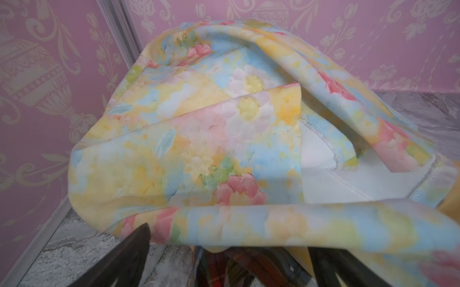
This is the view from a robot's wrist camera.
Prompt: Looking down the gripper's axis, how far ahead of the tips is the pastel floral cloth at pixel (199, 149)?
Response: 6.8 cm

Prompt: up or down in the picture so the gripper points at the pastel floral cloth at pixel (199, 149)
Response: Up

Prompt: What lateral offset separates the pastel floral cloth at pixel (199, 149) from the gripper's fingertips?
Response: Left by 2.5 cm

